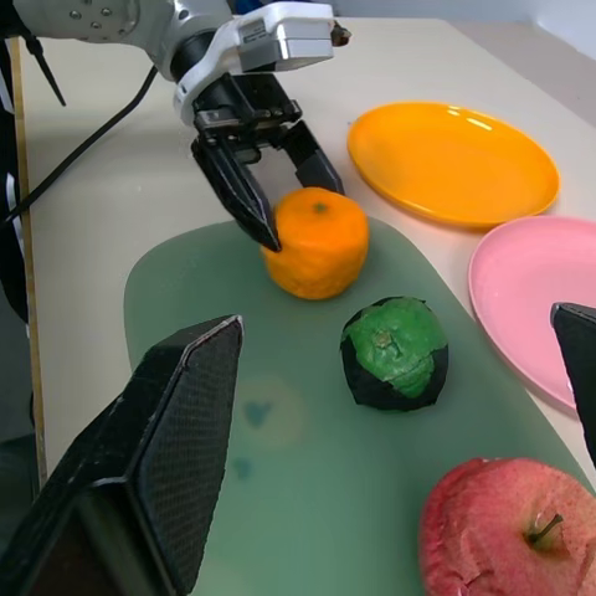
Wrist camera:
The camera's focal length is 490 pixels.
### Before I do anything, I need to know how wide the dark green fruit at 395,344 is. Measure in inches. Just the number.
2.1

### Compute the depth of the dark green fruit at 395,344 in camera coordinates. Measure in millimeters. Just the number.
240

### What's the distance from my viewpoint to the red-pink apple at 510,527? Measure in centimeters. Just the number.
17.7

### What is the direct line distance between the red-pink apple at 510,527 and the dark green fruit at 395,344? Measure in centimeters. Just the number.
9.5

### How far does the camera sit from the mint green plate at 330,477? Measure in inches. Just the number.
9.6

